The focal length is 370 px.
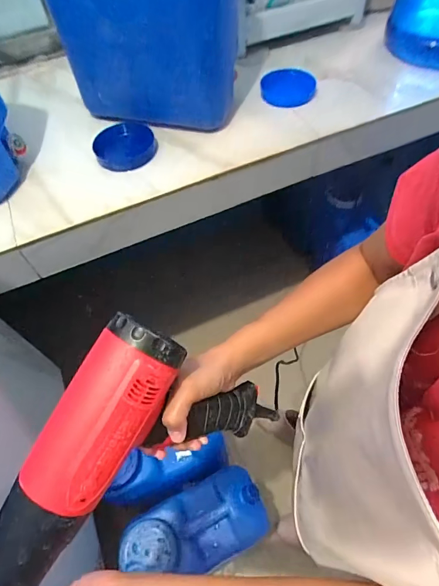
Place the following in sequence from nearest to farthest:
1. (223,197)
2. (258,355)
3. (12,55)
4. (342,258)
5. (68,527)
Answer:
(68,527) → (258,355) → (342,258) → (223,197) → (12,55)

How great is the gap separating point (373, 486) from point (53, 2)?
2.639ft

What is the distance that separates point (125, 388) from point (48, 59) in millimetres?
1015

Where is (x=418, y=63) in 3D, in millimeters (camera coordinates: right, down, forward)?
(526, -607, 983)

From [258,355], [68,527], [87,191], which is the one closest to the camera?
[68,527]

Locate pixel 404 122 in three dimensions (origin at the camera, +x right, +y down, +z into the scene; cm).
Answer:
(42.9, -39.6, 86.6)

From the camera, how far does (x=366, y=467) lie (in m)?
0.27

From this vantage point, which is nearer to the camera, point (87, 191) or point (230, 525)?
point (87, 191)

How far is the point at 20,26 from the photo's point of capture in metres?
0.97

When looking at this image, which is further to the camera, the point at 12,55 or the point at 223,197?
the point at 12,55

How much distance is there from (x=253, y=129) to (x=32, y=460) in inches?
34.30

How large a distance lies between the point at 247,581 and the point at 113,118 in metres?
0.82

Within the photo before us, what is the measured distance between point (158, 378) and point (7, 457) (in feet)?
1.69

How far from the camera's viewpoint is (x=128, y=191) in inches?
26.69

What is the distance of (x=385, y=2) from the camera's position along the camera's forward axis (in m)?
1.17

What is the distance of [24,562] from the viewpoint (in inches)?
10.93

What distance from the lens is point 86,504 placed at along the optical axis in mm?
285

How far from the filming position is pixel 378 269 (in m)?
0.39

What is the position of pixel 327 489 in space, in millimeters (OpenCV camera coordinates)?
(107, 195, 373)

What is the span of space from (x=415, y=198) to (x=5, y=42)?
104.7 cm

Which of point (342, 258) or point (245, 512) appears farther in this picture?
point (245, 512)

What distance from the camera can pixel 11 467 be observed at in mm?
639

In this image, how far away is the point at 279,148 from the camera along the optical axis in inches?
40.09
